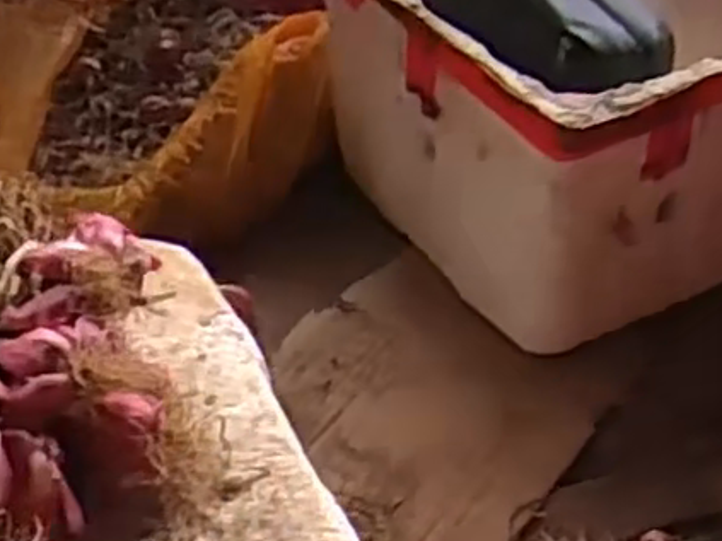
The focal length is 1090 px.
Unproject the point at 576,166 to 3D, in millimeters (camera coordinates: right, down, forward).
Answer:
(179, -86, 913)

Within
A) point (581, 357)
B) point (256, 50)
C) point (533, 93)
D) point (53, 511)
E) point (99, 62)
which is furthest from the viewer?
point (99, 62)

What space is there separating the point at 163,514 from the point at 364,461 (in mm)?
417

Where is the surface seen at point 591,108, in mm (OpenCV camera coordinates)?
(187, -131, 891)

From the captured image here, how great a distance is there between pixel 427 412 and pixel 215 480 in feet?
1.426

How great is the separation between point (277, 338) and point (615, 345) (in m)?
0.352

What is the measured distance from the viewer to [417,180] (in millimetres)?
1130

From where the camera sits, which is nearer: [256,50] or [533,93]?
[533,93]

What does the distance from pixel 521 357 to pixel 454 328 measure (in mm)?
74

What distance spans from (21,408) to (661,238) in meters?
0.696

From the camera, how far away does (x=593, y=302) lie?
3.558ft

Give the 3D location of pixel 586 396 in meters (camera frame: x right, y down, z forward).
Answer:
(0.224, 0.126, 1.074)

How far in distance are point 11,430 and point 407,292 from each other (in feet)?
2.022

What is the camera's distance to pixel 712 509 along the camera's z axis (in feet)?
3.061

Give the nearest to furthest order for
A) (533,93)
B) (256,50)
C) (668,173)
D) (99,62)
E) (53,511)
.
(53,511) < (533,93) < (668,173) < (256,50) < (99,62)

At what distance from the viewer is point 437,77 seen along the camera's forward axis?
1023 millimetres

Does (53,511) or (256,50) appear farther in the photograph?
(256,50)

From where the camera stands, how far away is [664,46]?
0.974 metres

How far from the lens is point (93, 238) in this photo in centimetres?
63.6

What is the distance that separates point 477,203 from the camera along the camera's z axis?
1.037m

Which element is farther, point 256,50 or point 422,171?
point 256,50

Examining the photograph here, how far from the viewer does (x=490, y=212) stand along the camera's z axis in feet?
3.376

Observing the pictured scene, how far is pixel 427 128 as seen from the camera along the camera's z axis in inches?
42.51
